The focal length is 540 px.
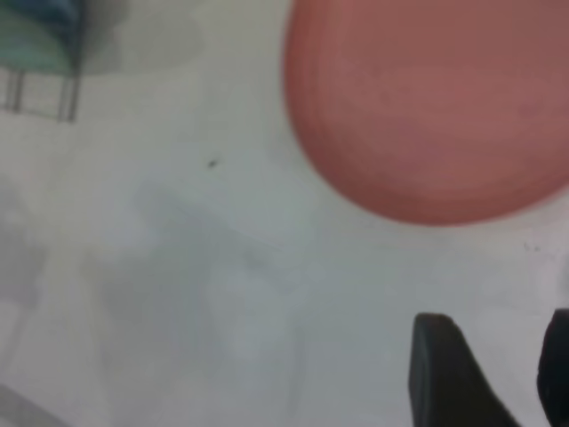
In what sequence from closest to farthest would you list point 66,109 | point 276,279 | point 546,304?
point 546,304 < point 276,279 < point 66,109

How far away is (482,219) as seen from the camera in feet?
0.897

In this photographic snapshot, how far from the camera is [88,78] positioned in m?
0.458

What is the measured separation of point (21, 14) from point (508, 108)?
36.4cm

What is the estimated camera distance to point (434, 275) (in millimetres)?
295

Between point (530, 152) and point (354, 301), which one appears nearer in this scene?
point (530, 152)

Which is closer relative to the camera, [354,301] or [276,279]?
[354,301]

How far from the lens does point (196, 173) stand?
1.284 ft

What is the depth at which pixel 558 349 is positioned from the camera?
0.120 meters

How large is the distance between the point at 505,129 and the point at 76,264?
351 millimetres

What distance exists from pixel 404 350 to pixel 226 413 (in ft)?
0.456

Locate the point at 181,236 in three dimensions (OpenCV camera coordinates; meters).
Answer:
(-0.072, 0.013, 0.397)

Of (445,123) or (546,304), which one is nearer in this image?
(546,304)

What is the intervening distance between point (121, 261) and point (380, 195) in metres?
0.226

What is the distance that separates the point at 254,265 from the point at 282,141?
8.4 centimetres

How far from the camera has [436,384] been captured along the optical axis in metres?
0.093

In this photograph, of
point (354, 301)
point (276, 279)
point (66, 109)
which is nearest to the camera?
point (354, 301)

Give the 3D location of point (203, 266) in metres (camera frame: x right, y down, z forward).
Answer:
(-0.054, 0.034, 0.385)

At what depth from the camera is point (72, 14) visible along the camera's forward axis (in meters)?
0.453

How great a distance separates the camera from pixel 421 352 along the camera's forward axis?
0.364 ft

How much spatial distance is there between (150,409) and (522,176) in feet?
1.003

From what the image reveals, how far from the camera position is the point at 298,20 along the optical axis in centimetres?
34.1

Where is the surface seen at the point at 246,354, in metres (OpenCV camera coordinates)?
(-0.022, 0.091, 0.362)
